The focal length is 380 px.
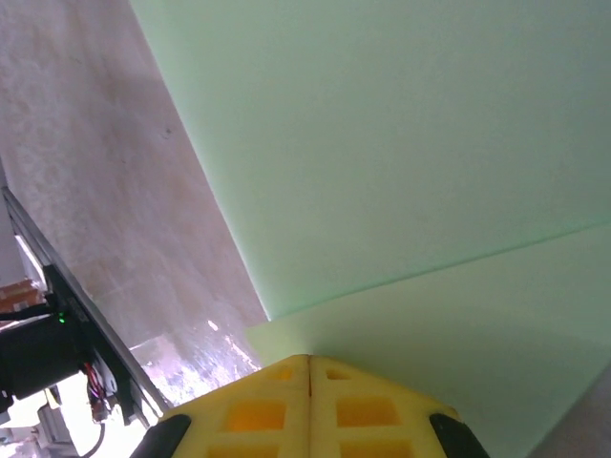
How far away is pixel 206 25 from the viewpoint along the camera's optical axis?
0.362 feet

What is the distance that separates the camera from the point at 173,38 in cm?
12.5

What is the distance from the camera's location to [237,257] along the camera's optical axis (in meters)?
0.133

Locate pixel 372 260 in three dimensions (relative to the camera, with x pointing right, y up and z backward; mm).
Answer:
(16, -6, -90)

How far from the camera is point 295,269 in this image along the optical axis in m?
0.111

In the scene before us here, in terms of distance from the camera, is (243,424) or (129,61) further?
(129,61)

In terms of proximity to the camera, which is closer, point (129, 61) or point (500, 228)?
point (500, 228)

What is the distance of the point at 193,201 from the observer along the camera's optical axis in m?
0.145

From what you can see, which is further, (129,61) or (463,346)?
(129,61)

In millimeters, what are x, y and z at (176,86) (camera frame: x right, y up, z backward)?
(-45, 52, -131)

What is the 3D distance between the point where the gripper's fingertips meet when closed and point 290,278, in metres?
0.030

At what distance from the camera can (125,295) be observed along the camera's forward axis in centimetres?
24.5

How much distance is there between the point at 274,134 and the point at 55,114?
0.222 m

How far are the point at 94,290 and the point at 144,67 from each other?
223mm

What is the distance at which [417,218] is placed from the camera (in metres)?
0.079

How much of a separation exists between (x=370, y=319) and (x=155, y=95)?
4.60 inches

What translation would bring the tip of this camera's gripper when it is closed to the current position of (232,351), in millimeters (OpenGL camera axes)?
(-31, -14, -63)

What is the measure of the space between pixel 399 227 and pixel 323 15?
49mm

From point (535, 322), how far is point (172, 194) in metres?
0.136

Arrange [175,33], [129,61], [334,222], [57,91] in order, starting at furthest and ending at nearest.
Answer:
[57,91], [129,61], [175,33], [334,222]

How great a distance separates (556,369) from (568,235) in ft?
0.084

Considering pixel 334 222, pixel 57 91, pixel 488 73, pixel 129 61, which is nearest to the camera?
pixel 488 73

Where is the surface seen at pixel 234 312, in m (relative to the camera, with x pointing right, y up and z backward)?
(-0.028, -0.031, -0.146)

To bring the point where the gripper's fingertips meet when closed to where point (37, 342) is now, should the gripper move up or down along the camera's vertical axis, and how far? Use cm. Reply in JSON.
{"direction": "down", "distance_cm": 5.9}

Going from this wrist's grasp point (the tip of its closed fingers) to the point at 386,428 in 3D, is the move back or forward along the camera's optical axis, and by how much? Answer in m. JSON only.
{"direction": "back", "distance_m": 0.034}

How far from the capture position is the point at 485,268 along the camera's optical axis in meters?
0.071

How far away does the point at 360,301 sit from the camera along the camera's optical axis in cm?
9.5
